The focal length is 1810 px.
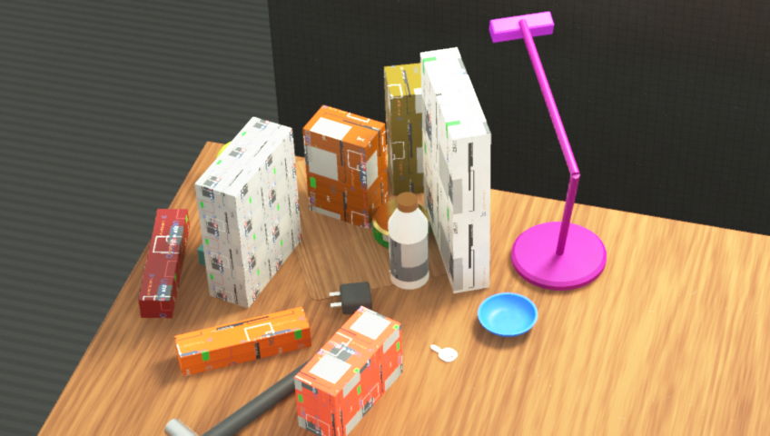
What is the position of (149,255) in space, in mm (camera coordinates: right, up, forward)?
(-344, -55, 2642)

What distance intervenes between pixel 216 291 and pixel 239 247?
11.5 centimetres

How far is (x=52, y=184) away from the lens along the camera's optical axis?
12.556 ft

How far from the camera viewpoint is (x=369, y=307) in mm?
2579

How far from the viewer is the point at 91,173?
385.0cm

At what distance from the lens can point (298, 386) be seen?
2.378 m

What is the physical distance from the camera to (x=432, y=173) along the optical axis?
8.625ft

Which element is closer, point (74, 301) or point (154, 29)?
point (74, 301)

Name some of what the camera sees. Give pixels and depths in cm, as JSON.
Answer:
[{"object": "charger", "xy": [352, 297], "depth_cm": 257.8}]

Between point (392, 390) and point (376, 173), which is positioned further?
point (376, 173)

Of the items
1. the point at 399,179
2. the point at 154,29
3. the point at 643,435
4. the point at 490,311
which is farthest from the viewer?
the point at 154,29

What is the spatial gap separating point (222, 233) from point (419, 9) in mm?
680

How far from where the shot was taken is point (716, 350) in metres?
2.514

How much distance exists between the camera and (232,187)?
2.474 m

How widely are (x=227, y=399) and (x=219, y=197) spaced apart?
27.6cm

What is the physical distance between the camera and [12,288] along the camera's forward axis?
3595mm

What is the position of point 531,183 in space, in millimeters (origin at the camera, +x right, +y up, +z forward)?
(259, 62, 3197)

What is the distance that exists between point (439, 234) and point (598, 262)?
23.7cm
